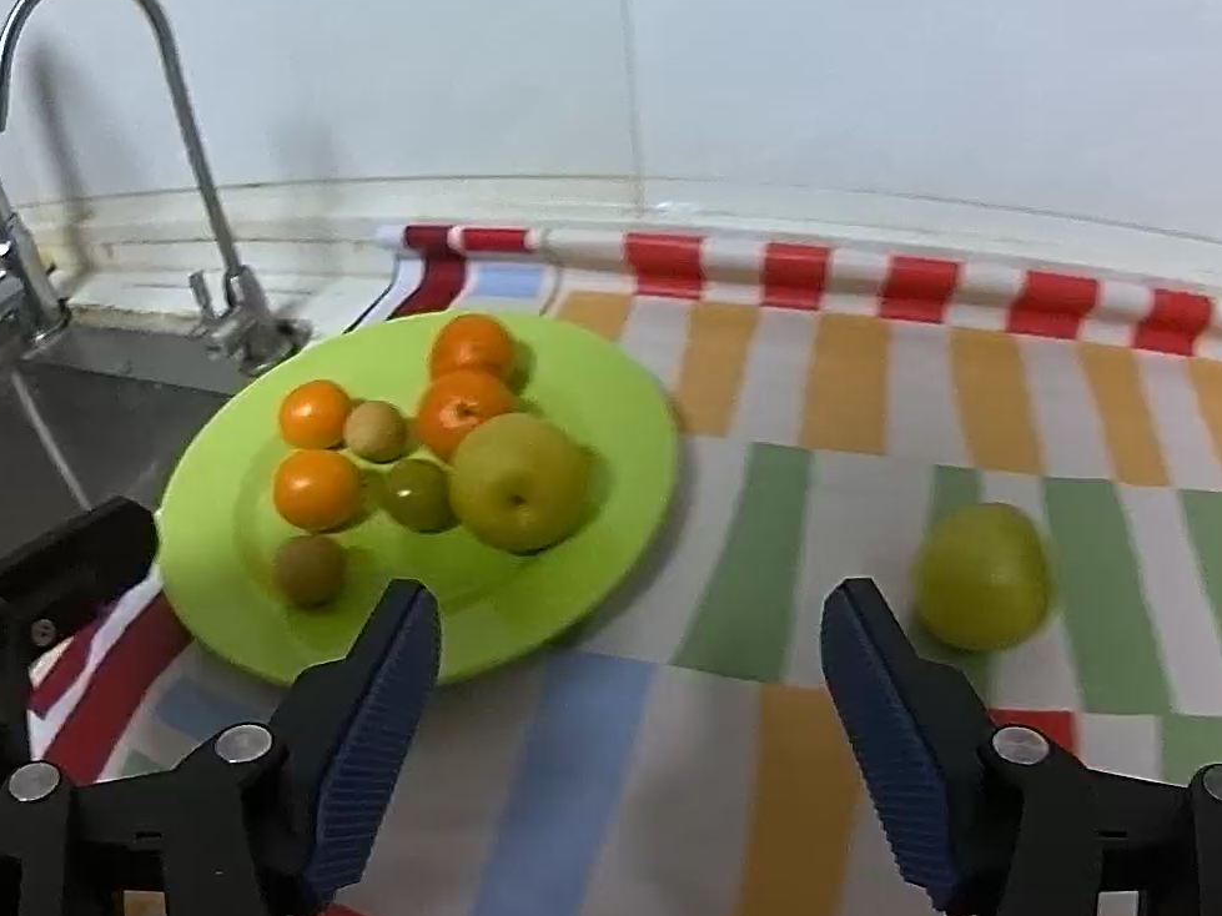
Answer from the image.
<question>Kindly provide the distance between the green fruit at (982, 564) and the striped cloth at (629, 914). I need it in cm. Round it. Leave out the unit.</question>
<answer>15</answer>
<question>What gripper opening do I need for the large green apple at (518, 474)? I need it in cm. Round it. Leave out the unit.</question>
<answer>5</answer>
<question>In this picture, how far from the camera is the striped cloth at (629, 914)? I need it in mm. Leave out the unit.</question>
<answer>173</answer>
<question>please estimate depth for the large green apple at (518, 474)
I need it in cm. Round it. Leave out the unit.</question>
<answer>26</answer>
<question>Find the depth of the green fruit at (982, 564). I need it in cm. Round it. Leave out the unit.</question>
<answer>21</answer>
